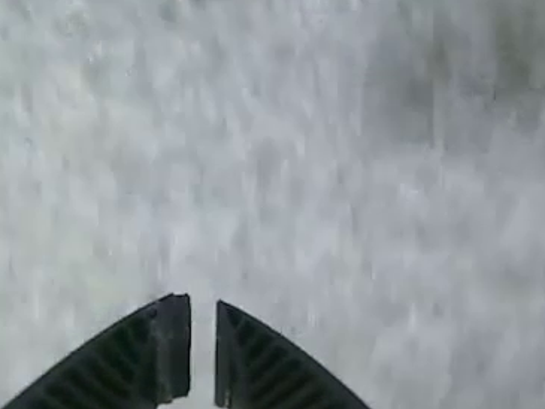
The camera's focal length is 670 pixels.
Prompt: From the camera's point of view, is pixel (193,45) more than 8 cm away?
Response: yep

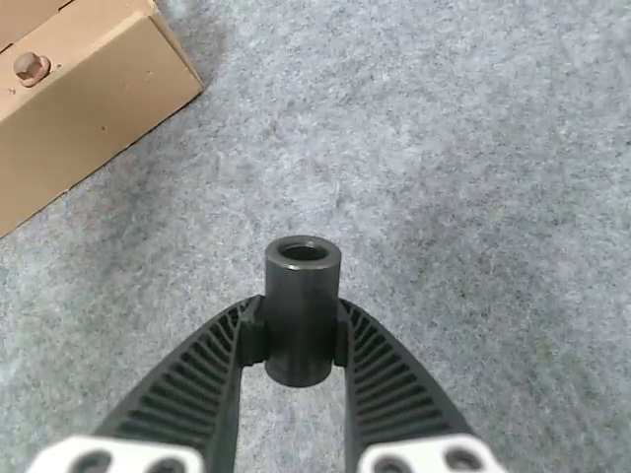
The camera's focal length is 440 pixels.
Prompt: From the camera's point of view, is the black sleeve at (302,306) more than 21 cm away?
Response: nope

